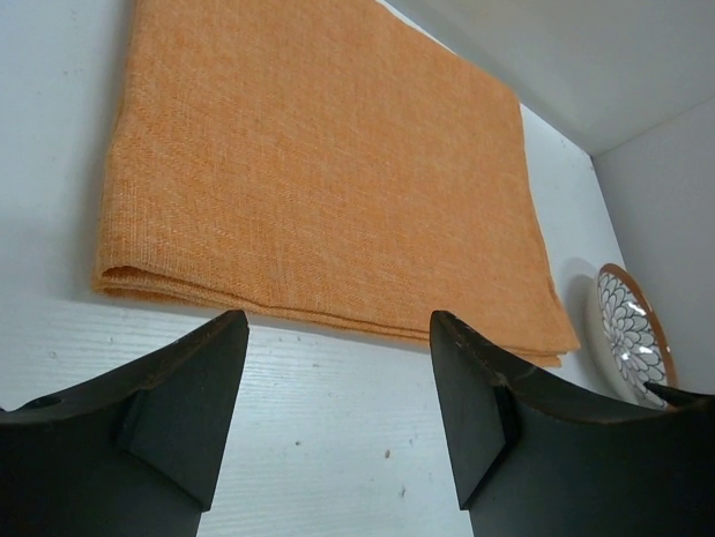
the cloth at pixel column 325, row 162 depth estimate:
0.347 metres
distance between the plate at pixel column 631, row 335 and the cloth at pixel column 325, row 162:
0.515 metres
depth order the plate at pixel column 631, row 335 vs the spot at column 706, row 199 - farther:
the spot at column 706, row 199
